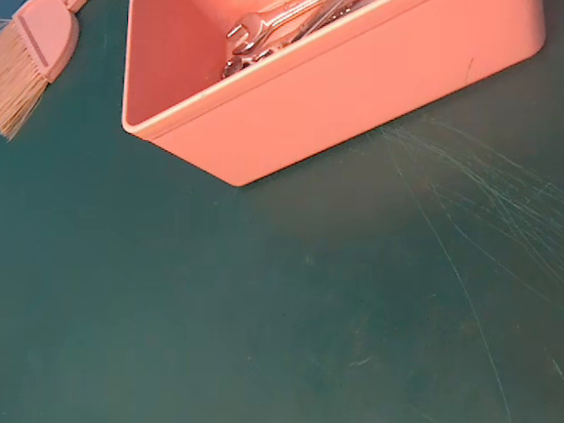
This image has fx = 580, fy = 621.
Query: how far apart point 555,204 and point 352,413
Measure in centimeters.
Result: 14.3 cm
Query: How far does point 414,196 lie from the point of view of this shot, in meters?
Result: 0.324 m
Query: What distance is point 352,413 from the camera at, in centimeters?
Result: 28.7 cm
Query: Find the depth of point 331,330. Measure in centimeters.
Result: 31.6 cm
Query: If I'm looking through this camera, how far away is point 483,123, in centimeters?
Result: 32.1 cm
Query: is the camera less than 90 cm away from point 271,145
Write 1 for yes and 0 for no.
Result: 1
